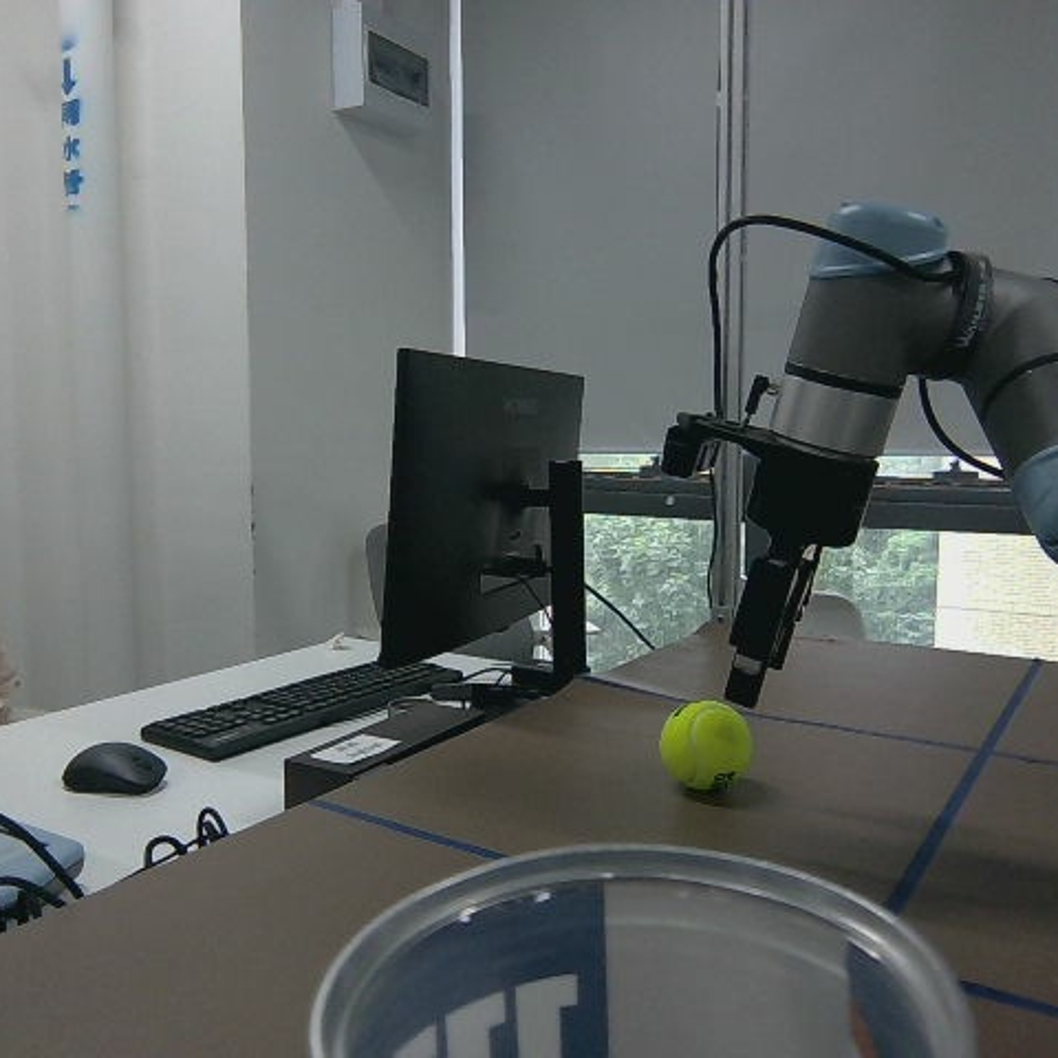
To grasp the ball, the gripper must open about 69mm.
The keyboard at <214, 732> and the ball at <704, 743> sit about 652mm from each other.
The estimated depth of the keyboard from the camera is 1182mm.
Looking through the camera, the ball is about 758mm away.
